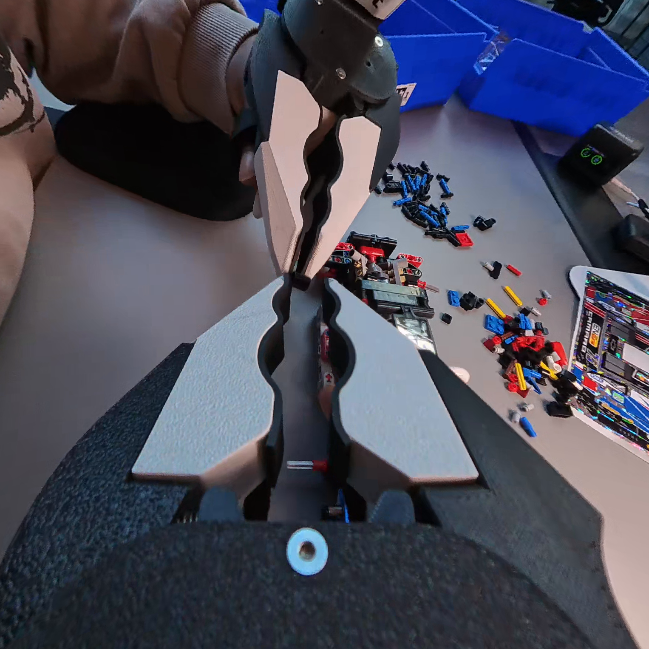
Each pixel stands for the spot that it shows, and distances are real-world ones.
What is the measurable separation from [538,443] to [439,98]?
490 mm

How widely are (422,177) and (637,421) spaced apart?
322 millimetres

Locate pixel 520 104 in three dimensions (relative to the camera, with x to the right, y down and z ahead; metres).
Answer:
(0.311, -0.352, 0.551)

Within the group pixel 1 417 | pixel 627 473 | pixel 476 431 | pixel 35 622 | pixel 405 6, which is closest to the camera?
pixel 35 622

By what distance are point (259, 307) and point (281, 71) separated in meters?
0.129

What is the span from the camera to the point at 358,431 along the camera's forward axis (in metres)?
0.073

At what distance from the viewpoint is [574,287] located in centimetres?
38.8

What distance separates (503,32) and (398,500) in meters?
0.853

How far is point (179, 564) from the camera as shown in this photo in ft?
0.158

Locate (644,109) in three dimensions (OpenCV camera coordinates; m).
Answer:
(2.824, -1.915, 3.117)

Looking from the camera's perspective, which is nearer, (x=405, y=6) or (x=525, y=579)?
(x=525, y=579)

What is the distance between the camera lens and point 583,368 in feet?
1.092

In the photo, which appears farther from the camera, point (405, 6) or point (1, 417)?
point (405, 6)

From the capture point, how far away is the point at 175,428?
0.071 metres

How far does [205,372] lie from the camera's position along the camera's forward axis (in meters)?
0.085

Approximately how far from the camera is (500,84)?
0.517 m

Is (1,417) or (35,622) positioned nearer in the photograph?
(35,622)

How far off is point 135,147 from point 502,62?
0.511 metres

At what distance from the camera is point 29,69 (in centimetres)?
27.6

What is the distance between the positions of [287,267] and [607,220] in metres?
0.543

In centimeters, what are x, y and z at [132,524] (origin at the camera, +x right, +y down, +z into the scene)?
(-3.2, 3.3, 5.6)

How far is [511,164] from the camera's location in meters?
0.500

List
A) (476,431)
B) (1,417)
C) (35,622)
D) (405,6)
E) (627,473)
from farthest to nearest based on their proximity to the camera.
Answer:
(405,6)
(627,473)
(1,417)
(476,431)
(35,622)
